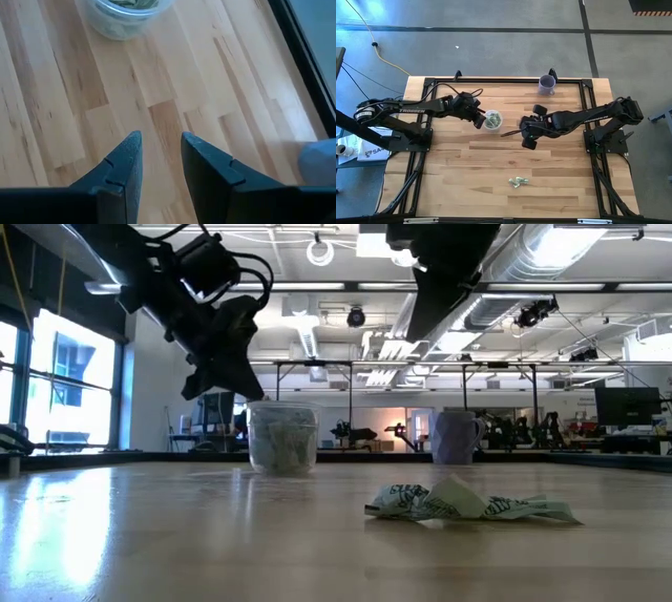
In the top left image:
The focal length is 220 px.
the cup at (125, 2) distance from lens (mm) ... 215
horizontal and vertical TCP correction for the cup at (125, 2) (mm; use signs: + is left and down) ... +26, -70
